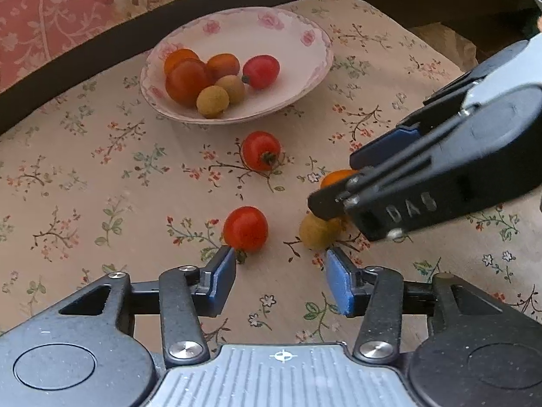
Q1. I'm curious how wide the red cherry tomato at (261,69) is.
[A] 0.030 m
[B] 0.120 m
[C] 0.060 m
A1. [A]

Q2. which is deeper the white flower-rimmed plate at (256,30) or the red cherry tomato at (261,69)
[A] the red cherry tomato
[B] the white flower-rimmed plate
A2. [B]

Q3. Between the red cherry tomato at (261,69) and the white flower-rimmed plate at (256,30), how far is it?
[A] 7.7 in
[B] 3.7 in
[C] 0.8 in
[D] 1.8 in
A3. [B]

